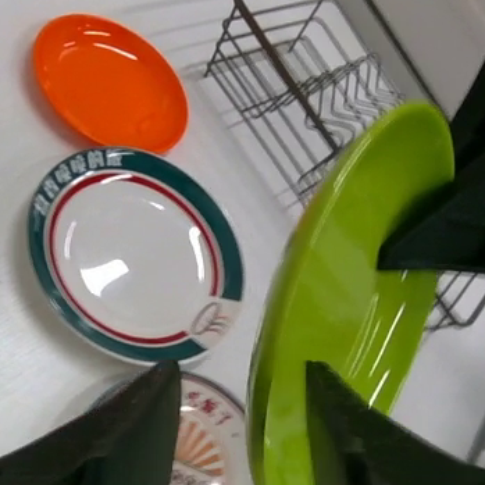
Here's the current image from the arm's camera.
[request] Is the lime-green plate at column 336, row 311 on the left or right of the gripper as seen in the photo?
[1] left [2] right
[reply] [2]
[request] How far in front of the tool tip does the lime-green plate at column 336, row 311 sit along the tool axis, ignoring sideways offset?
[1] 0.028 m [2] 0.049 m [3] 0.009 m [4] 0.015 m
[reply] [2]
